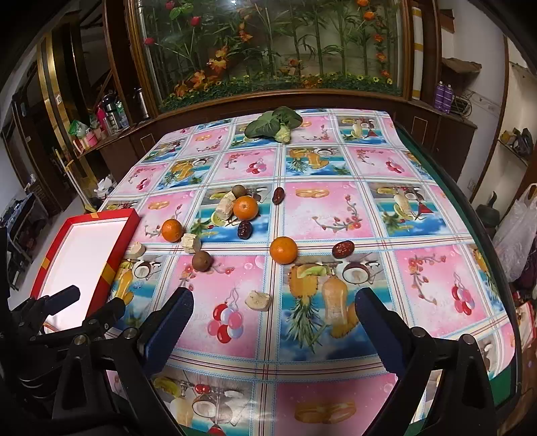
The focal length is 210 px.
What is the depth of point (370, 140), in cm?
45.9
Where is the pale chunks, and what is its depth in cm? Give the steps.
Pixel: (257, 301)
Opposite edges: (246, 298), (271, 304)
Size in the image = sqrt((271 - 246)**2 + (304 - 298)**2) = 26 px
True size ~ 2.6 cm
Depth = focal length * true size / size in the image = 210 * 2.6 / 26 = 21.0 cm
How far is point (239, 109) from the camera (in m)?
1.17
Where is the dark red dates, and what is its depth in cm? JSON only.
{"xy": [343, 249], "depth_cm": 23.3}
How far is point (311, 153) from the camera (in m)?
0.42
